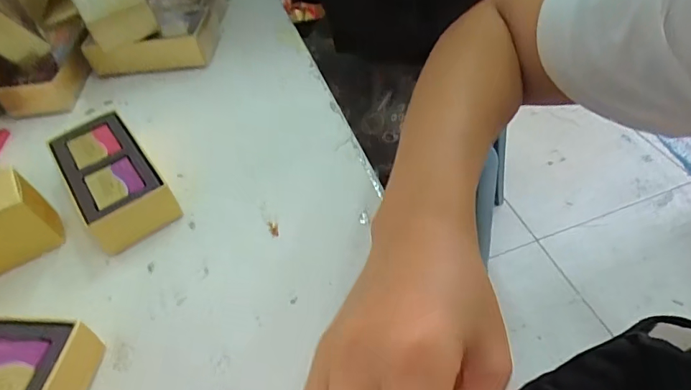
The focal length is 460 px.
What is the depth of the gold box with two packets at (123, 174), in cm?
33.6
